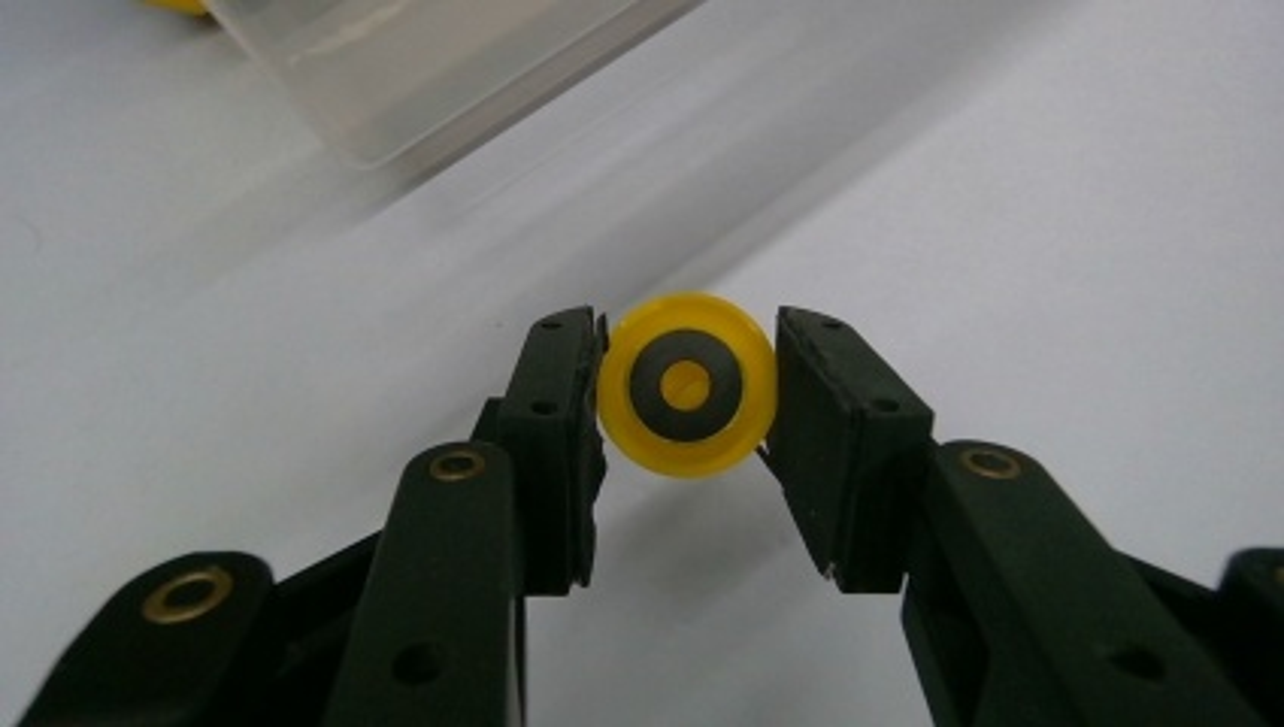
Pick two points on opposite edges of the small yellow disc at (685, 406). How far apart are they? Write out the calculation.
Actual size ≈ 2.6 cm
Endpoints: (685, 295), (685, 477)
Apparent size = 477 - 295 = 182 px
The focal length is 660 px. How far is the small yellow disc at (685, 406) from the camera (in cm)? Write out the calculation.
Depth = focal length · actual size / apparent size = 660 · 2.6 / 182 = 9.4 cm
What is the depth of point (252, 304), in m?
0.157
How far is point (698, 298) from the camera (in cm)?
9.4
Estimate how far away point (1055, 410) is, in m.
0.139
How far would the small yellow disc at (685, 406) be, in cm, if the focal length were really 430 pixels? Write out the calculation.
Depth = focal length · actual size / apparent size = 430 · 2.6 / 182 = 6.1 cm
